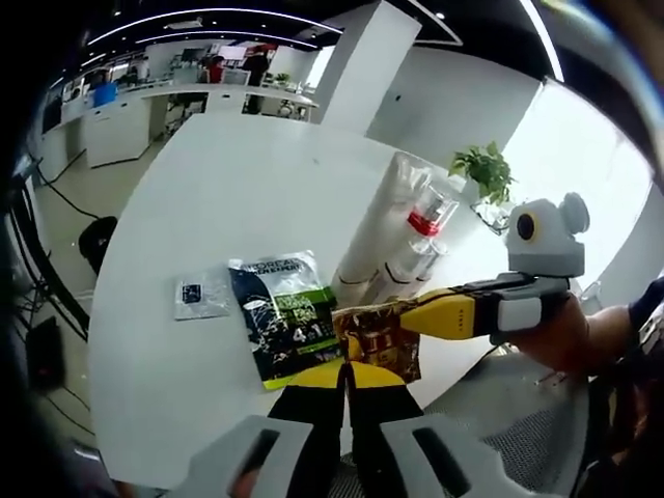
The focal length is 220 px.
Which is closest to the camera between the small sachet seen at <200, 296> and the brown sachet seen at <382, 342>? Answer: brown sachet
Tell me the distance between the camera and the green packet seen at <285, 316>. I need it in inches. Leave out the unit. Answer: 8.9
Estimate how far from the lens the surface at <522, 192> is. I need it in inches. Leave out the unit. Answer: 65.7
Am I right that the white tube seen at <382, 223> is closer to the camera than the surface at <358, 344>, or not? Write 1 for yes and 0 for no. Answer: 0
